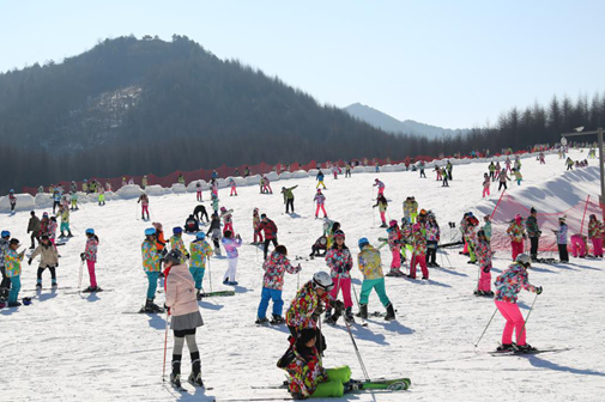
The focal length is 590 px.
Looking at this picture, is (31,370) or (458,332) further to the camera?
(458,332)

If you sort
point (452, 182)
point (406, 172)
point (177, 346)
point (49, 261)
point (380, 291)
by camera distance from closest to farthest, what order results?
point (177, 346)
point (380, 291)
point (49, 261)
point (452, 182)
point (406, 172)

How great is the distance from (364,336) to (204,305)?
4130mm

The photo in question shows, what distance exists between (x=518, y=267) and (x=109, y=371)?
5769mm

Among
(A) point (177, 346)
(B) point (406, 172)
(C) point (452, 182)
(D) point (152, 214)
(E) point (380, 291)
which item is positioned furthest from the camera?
(B) point (406, 172)

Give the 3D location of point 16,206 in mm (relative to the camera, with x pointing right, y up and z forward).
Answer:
(-16416, -316, 33398)

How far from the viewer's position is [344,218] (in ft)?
85.2

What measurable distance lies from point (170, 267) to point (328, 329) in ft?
12.5

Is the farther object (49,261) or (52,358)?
(49,261)

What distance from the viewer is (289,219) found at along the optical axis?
2614 cm

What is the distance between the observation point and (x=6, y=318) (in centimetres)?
1158

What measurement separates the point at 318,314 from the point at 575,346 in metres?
4.42

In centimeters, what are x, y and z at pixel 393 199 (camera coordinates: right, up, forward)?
(472, 10, 3094)

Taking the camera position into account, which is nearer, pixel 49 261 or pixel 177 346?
pixel 177 346

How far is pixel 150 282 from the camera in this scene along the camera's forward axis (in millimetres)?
11780

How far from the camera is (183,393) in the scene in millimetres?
6794

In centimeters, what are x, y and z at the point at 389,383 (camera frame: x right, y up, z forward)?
(100, -209, 687)

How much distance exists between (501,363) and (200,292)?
6993 millimetres

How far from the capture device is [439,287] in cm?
1388

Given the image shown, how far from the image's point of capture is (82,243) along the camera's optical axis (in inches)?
886

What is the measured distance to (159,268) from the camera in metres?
11.7

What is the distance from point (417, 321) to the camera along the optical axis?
10.7 meters

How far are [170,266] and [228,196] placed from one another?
28194 millimetres
